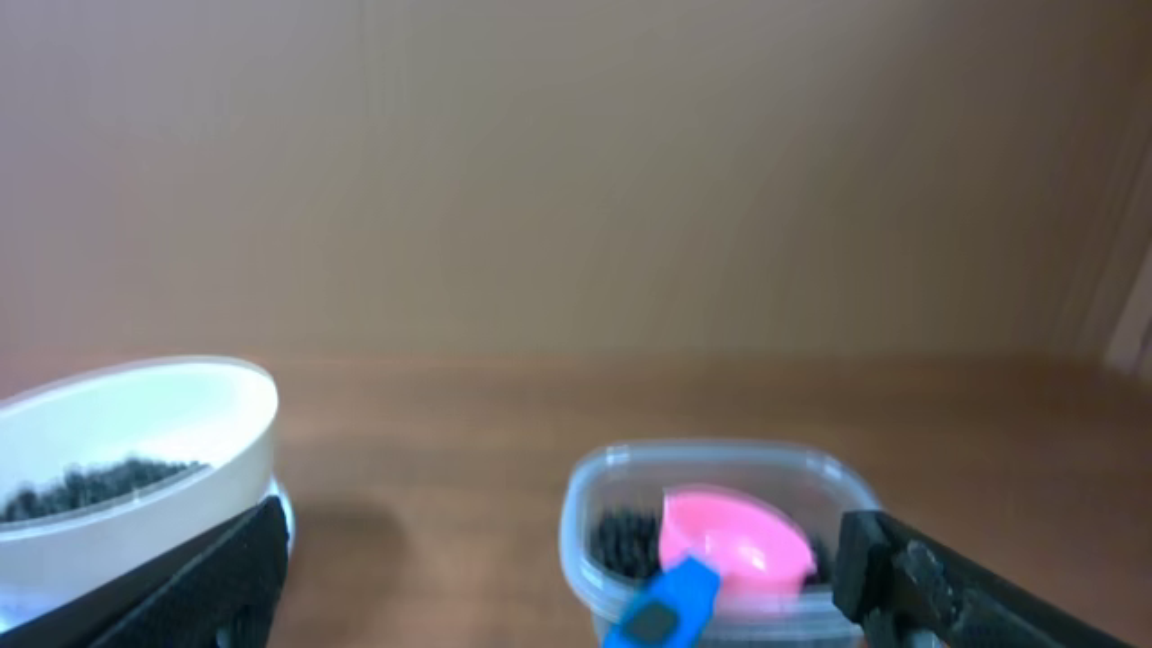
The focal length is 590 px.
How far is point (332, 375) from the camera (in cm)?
60.2
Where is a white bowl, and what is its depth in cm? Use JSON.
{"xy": [170, 407], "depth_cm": 38.6}
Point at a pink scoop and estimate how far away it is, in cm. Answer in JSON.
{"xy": [722, 528], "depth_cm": 31.7}
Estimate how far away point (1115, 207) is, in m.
0.57
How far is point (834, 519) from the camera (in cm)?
32.1
